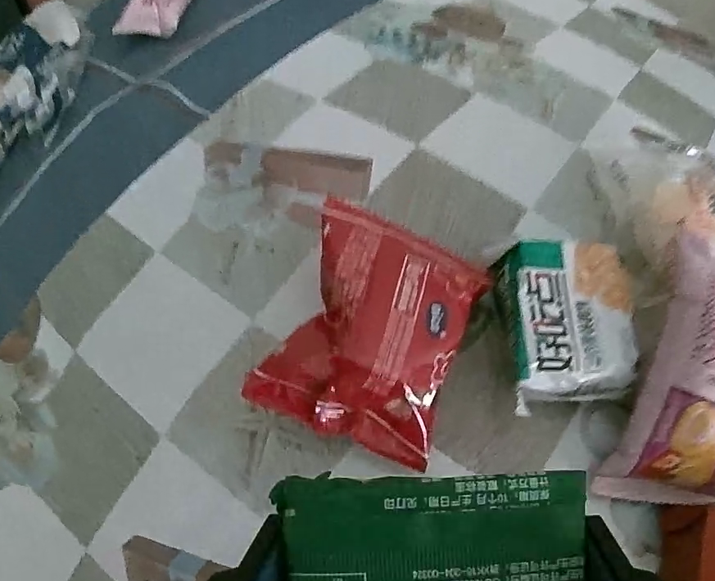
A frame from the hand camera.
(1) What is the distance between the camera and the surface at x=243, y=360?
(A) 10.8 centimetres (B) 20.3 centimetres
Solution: (B)
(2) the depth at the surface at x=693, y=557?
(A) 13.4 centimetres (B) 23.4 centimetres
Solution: (A)
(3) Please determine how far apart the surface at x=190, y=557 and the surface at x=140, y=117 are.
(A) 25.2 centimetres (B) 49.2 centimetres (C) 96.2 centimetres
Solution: (A)
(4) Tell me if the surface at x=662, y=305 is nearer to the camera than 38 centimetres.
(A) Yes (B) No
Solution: (A)
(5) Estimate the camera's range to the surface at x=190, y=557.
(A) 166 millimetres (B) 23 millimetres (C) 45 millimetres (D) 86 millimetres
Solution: (A)
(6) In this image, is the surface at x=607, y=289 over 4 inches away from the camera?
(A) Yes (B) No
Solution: (A)
